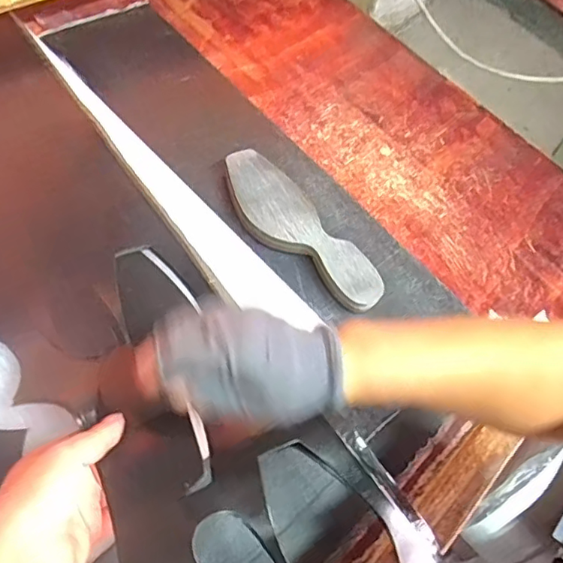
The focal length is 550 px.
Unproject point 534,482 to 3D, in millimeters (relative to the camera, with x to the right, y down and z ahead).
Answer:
(315, 251, 690)

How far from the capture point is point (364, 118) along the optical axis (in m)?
0.698

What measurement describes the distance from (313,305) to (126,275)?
18.3 cm

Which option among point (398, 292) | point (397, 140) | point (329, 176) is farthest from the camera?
point (397, 140)

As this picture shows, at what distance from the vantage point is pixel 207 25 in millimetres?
717

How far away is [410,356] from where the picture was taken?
35.8 cm

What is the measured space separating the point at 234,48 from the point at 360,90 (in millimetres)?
172

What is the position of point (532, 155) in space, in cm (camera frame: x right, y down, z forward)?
(32.8, -16.4, 72.3)

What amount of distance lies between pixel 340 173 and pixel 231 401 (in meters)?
0.378

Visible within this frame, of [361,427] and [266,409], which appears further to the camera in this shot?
[361,427]

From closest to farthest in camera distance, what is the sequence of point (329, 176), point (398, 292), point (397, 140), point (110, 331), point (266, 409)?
point (266, 409) → point (110, 331) → point (398, 292) → point (329, 176) → point (397, 140)

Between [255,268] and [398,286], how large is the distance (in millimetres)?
158

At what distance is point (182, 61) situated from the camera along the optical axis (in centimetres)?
66.7

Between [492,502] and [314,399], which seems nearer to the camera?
[314,399]

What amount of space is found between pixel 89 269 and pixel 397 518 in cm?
30.5

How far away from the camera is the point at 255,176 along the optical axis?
0.574 meters

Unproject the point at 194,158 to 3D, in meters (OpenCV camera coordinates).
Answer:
(-0.093, -0.133, 0.596)

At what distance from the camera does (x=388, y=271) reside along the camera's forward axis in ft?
1.879

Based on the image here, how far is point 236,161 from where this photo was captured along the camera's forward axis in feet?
1.892

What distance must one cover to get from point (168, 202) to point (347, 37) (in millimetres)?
420

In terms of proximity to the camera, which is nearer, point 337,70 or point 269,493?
point 269,493

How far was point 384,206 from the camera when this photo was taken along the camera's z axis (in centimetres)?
62.9

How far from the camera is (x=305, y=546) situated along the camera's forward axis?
43.7cm
